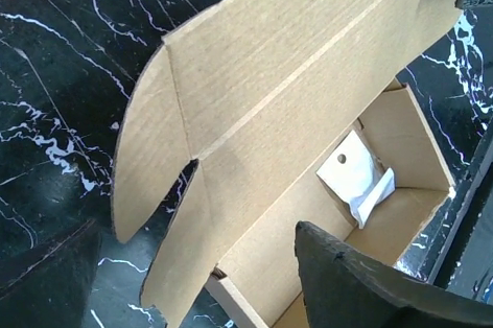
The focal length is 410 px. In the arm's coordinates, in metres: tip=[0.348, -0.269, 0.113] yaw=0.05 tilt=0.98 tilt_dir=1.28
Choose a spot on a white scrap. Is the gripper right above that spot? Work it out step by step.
White scrap: pixel (357, 174)
Going straight down, the gripper lands at: (194, 231)
Offset right in the image ≈ 0.185 m
Offset up in the image ≈ 0.029 m
Image right, in the arm's axes = (cos(yaw), sin(yaw)) = (cos(0.05), sin(0.05)) = (0.999, 0.050)
Image up, in the arm's axes = (-sin(yaw), cos(yaw)) = (-0.050, 0.999)
Move = offset right × image right + offset up × image up = 0.185 × (0.999, 0.050) + 0.029 × (-0.050, 0.999) = (0.183, 0.038) m
Target = tip + move = (0.348, -0.269) + (0.183, 0.038) = (0.531, -0.231) m
Length of the move = √(0.183² + 0.038²) = 0.187 m
Lined up (within 0.02 m)? 0.187 ≥ 0.02, so no
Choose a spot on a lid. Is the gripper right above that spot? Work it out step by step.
Lid: pixel (282, 60)
Going straight down, the gripper lands at: (194, 231)
Offset right in the image ≈ 0.021 m
Offset up in the image ≈ 0.059 m
Image right, in the arm's axes = (cos(yaw), sin(yaw)) = (cos(0.05), sin(0.05)) = (0.999, 0.050)
Image up, in the arm's axes = (-sin(yaw), cos(yaw)) = (-0.050, 0.999)
Move = offset right × image right + offset up × image up = 0.021 × (0.999, 0.050) + 0.059 × (-0.050, 0.999) = (0.018, 0.060) m
Target = tip + move = (0.348, -0.269) + (0.018, 0.060) = (0.366, -0.209) m
Length of the move = √(0.018² + 0.060²) = 0.063 m
Lined up (within 0.02 m)? 0.063 ≥ 0.02, so no
